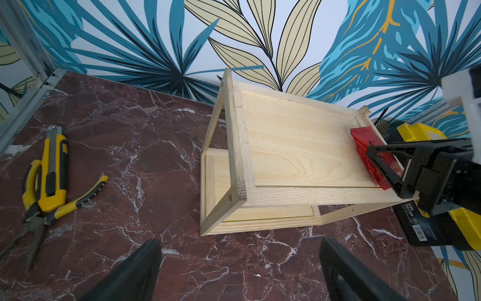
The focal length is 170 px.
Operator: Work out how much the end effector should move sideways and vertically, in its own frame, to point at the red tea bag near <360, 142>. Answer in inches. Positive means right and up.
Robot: (+7.9, -1.1)
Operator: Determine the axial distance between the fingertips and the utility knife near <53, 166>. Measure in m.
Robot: 0.188
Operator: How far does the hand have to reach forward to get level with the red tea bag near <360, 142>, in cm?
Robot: 19.2
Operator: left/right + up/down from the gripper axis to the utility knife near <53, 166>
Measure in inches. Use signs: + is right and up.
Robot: (-12.9, -2.7)
